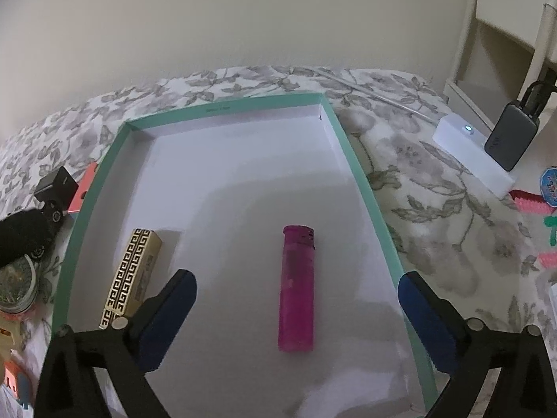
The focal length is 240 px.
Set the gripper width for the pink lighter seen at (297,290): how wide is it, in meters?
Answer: 0.020 meters
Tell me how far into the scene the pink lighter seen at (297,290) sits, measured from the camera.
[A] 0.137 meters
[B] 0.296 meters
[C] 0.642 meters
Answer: [A]
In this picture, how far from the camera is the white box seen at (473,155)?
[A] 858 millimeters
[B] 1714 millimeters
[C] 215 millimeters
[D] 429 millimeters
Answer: [C]
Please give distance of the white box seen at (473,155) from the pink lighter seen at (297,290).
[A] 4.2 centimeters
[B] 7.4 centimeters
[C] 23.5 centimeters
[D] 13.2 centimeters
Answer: [C]
